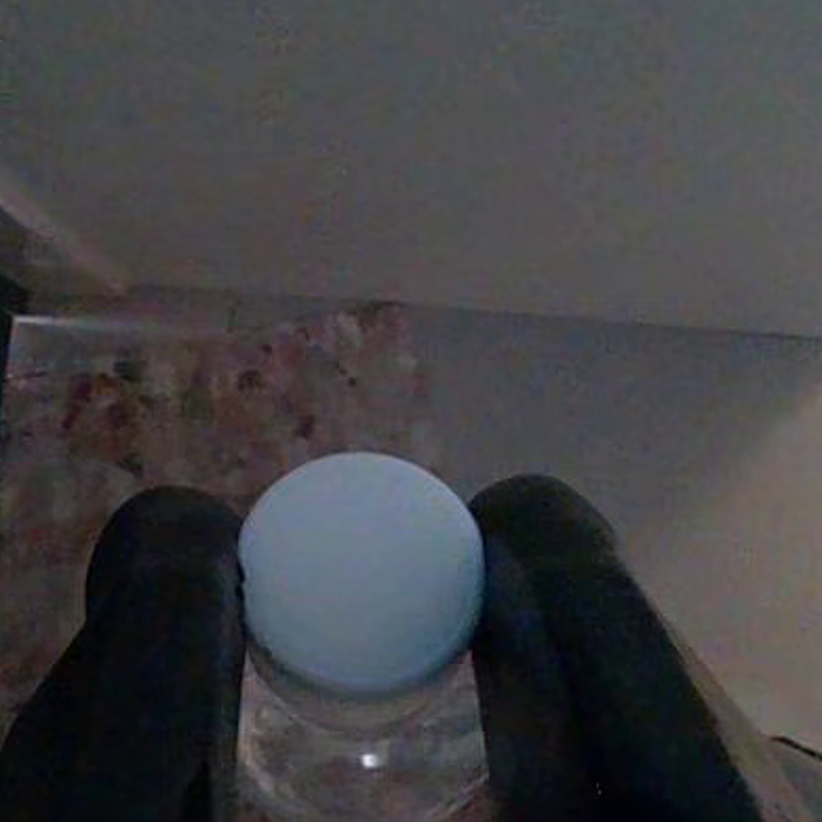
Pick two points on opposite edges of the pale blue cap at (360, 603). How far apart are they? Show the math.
True size ≈ 2.6 cm
Edge pixels: (360, 454), (360, 692)
Size in the image = 692 - 454 = 238 px
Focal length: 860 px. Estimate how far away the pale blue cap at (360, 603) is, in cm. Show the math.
Depth = focal length · true size / size in the image = 860 · 2.6 / 238 = 9.4 cm
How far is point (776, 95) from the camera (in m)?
0.309
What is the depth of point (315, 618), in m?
0.086
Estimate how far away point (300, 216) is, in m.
0.497
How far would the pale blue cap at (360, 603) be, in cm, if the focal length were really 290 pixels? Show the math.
Depth = focal length · true size / size in the image = 290 · 2.6 / 238 = 3.2 cm
